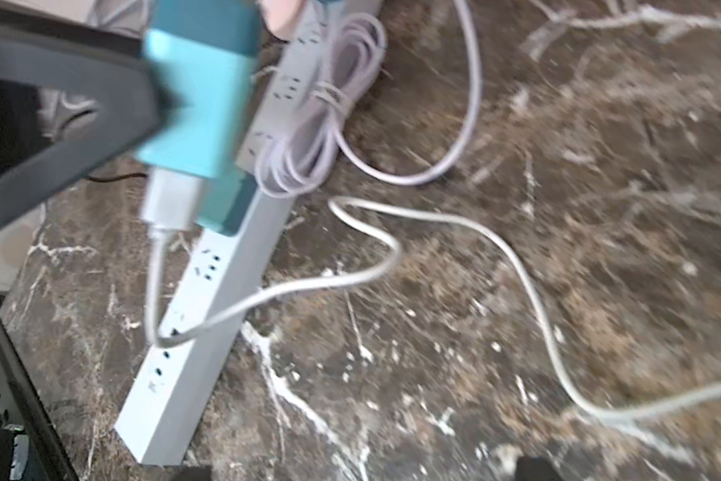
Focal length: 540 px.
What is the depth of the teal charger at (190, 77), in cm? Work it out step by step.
Real size: about 2.4 cm
Edge pixels: (154, 70), (250, 91)
Apparent size = sqrt((250 - 154)^2 + (91 - 70)^2) = 98 px
Depth = focal length * real size / apparent size = 540 * 2.4 / 98 = 13.2 cm
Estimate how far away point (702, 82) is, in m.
0.235
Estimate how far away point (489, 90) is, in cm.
30.7
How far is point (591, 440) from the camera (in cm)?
21.1
